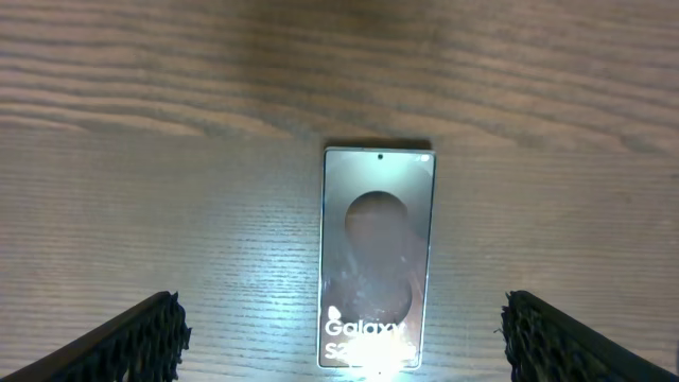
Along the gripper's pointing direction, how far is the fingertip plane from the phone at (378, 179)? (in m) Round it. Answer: 0.14 meters
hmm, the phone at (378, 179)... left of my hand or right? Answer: right
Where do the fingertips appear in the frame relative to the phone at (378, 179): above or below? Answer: below
